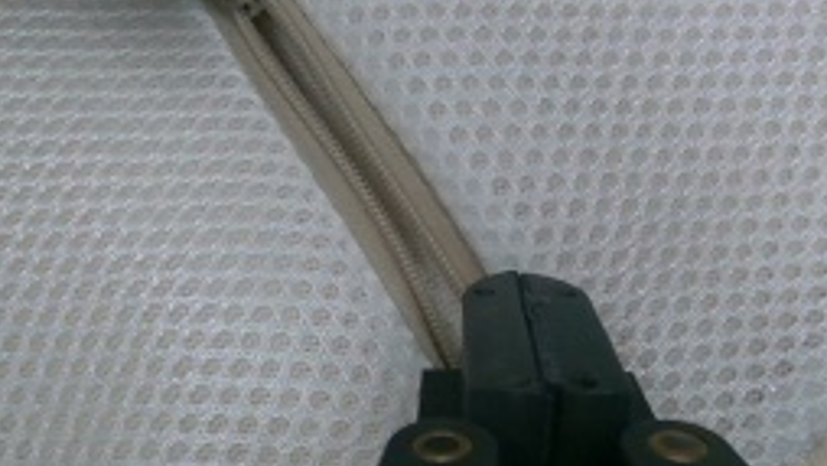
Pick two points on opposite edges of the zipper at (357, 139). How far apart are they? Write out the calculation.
Physical span: about 1.5 cm
Edges: (314, 166), (383, 123)
Apparent span = sqrt((383 - 314)^2 + (166 - 123)^2) = 81 px
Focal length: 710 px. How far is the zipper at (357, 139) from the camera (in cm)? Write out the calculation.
Depth = focal length * physical span / apparent span = 710 * 1.5 / 81 = 13.1 cm
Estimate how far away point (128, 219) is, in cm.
12.5
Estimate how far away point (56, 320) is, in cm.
12.1
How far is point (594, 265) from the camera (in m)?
0.125
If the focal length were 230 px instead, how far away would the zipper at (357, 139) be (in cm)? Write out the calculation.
Depth = focal length * physical span / apparent span = 230 * 1.5 / 81 = 4.3 cm
